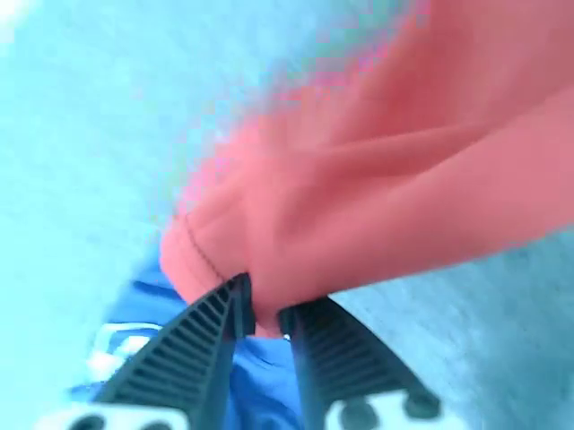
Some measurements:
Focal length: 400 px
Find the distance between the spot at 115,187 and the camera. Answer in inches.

Roughly 13.0 inches.

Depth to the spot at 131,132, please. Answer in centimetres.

Roughly 32.4 centimetres.

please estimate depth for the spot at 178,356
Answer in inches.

Roughly 3.6 inches.

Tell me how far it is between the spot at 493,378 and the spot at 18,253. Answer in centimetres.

Roughly 39.5 centimetres.

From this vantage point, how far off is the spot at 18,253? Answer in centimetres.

Roughly 36.9 centimetres.

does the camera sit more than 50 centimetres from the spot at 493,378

No.

